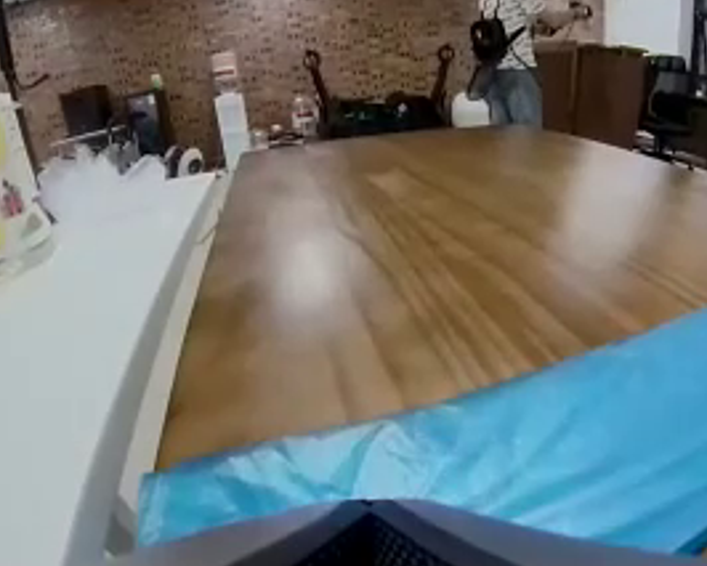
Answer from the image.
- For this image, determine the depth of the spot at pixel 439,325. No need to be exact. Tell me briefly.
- Measured from the camera, the spot at pixel 439,325 is 0.2 metres away.
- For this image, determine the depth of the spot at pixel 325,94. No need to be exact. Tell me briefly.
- Measured from the camera, the spot at pixel 325,94 is 3.4 metres away.
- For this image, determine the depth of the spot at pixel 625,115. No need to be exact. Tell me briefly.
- Measured from the camera, the spot at pixel 625,115 is 2.3 metres away.
